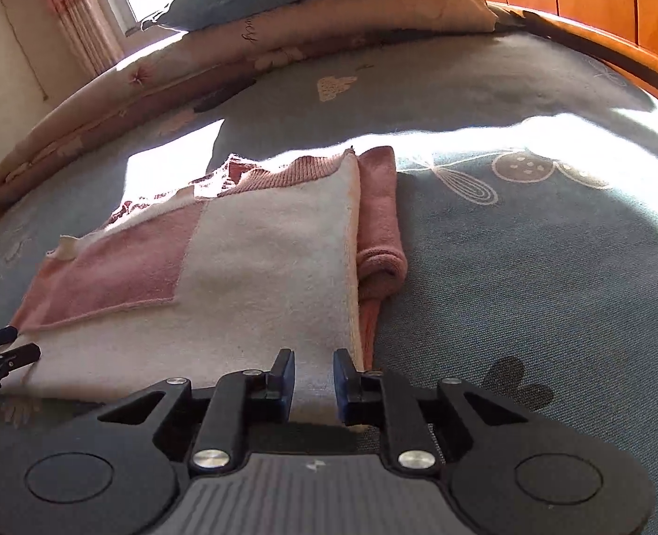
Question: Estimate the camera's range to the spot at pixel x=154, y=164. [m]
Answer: 0.525 m

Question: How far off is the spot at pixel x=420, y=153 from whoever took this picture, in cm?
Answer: 32.2 cm

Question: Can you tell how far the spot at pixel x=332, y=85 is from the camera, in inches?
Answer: 21.0 in

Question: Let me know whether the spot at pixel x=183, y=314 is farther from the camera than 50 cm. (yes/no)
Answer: No

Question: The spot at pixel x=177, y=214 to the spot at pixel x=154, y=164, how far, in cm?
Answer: 28.3 cm

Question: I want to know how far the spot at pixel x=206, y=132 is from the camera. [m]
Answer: 0.552 m

